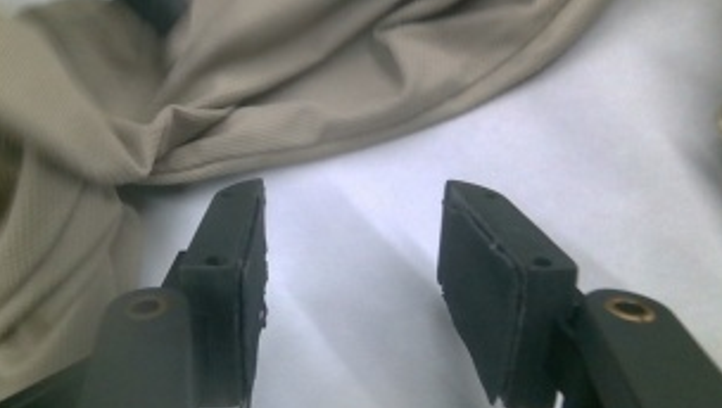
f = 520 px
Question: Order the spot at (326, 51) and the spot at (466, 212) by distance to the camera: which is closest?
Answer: the spot at (466, 212)

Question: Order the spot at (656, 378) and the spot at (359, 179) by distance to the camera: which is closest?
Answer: the spot at (656, 378)

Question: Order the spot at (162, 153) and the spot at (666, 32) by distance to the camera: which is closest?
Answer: the spot at (162, 153)

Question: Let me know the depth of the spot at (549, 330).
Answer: about 2.9 inches

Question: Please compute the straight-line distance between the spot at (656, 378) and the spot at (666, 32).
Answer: about 5.2 inches

